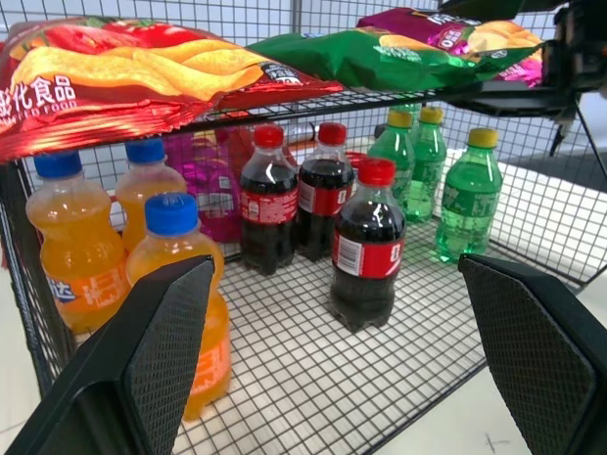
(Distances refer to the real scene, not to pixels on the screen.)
1. What is the distance between the spot at pixel (245,392) and the spot at pixel (476,282), measured point to point?
Approximately 240 mm.
2. What is the distance between the spot at pixel (453,177) and the spot at pixel (11,118), measured point to point?
Approximately 387 mm.
3. What is the distance between the spot at pixel (43,119) and the spot at pixel (102,41), measured point to point?
Approximately 58 mm.
4. the spot at pixel (43,119) further than 50 mm from cam
Reply YES or NO.
YES
5. depth of the spot at pixel (128,232)
Depth: 313 mm.
6. What's the range from the camera to the spot at pixel (102,41)?
162 mm.
